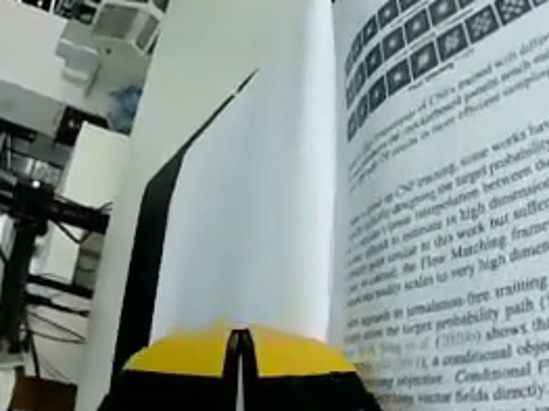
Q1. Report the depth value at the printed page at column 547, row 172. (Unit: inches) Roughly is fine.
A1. 3 in

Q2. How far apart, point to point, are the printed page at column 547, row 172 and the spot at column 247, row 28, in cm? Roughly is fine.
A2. 26 cm

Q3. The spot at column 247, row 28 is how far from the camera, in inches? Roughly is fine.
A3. 11 in

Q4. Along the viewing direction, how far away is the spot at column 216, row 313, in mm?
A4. 195 mm

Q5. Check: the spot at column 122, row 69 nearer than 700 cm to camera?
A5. yes

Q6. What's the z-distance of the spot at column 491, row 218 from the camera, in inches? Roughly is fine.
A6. 3 in

